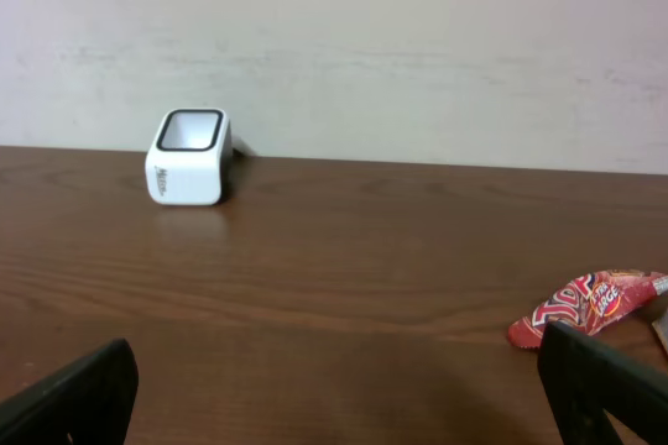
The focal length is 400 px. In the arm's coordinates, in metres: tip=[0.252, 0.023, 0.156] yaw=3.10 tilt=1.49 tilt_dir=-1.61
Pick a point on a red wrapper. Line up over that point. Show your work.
Red wrapper: pixel (604, 294)
Going straight down, the gripper lands: below the image
Gap right in the image ≈ 0.225 m
Gap up in the image ≈ 0.188 m
Image right, in the arm's axes = (cos(yaw), sin(yaw)) = (cos(3.10), sin(3.10)) = (-0.999, 0.042)
Image up, in the arm's axes = (-sin(yaw), cos(yaw)) = (-0.042, -0.999)
Move = gap right × image right + gap up × image up = 0.225 × (-0.999, 0.042) + 0.188 × (-0.042, -0.999) = (-0.233, -0.178) m
Goal = tip + move = (0.252, 0.023) + (-0.233, -0.178) = (0.019, -0.155) m
Distance to move = √((-0.233)² + (-0.178)²) = 0.293 m
Lined up before moving (within 0.02 m)? 0.293 ≥ 0.02, so no
